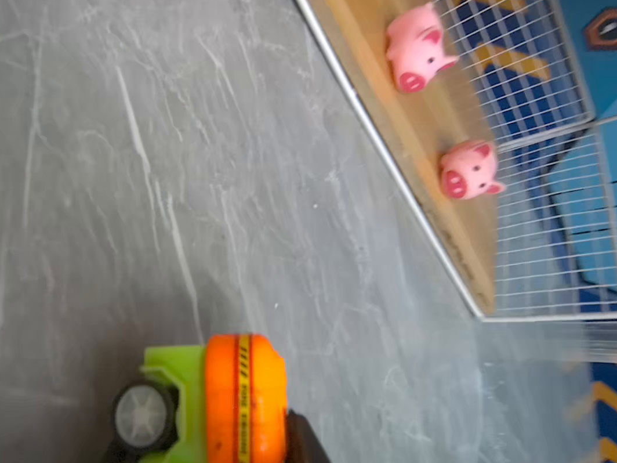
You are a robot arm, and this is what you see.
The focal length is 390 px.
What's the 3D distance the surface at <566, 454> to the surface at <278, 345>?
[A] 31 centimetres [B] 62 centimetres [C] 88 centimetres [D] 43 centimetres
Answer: D
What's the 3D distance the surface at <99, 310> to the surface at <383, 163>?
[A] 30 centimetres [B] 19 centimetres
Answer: B
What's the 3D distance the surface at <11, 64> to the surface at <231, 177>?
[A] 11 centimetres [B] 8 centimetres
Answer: B
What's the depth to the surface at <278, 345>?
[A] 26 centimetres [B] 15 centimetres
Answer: B
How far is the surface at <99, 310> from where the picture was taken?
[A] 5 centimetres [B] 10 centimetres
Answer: B
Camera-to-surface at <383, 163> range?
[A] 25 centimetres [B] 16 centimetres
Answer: A
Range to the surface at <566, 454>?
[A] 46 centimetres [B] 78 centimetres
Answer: A
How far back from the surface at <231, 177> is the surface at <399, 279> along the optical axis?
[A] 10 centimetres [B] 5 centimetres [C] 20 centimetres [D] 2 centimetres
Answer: A
